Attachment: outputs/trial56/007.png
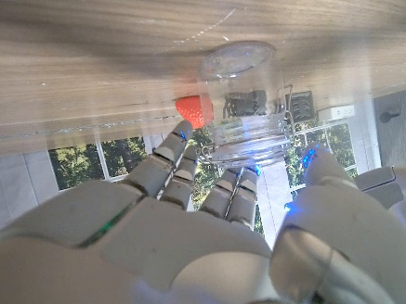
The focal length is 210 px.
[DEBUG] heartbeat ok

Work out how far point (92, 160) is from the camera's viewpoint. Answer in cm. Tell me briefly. Roughly 63.5 cm from the viewpoint.
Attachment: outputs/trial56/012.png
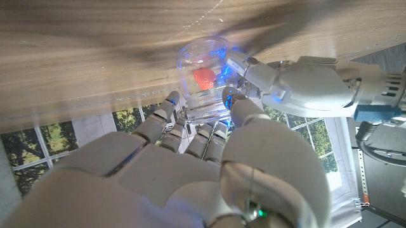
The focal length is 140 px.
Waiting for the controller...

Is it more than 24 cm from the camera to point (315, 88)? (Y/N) N
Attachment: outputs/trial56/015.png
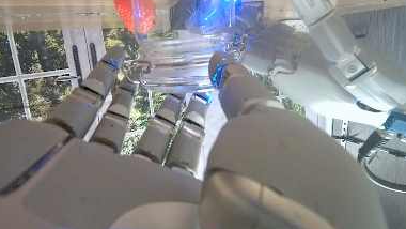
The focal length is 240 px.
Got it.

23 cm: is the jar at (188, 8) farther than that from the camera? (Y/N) N
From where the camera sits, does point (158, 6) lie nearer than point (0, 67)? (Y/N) Y
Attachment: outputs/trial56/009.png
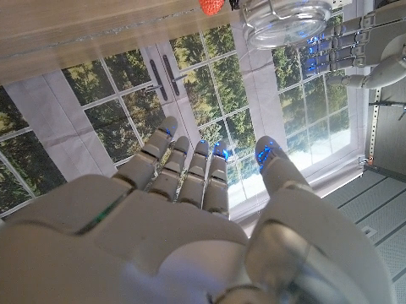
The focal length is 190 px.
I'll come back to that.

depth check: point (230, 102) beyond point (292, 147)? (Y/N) N
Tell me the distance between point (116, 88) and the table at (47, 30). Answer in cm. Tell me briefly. Around 35.0 cm.
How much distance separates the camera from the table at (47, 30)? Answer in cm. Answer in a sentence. I'd say 27.7 cm.
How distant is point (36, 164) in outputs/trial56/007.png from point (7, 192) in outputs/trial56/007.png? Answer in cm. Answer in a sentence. That's roughly 8.8 cm.
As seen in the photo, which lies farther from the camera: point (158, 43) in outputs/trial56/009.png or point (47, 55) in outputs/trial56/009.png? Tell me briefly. Point (158, 43) in outputs/trial56/009.png, I'd say.
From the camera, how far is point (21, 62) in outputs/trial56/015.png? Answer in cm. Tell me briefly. Maybe 52.6 cm.
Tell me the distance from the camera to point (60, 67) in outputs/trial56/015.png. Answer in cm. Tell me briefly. Maybe 57.2 cm.
